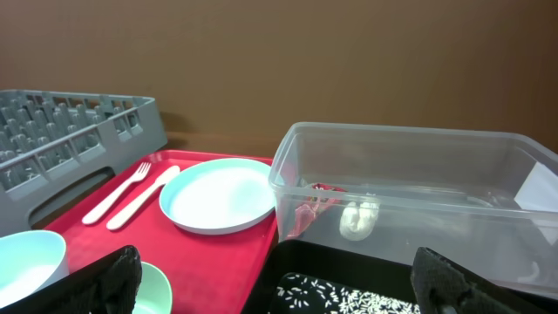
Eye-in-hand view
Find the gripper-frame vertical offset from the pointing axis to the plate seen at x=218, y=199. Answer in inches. 6.7 in down
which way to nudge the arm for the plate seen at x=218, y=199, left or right Left
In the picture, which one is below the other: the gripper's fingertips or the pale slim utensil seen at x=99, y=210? The gripper's fingertips
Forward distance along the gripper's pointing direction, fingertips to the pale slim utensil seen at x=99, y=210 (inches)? 10.5 in
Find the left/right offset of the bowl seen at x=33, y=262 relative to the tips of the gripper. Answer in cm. 27.1 cm to the left
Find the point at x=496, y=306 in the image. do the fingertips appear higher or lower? Higher
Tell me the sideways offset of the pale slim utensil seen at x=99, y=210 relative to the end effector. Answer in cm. 25.9 cm to the left
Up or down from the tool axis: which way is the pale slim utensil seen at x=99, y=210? Down
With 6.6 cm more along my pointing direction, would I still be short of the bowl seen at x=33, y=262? Yep
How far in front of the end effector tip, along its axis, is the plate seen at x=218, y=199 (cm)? 29.5 cm
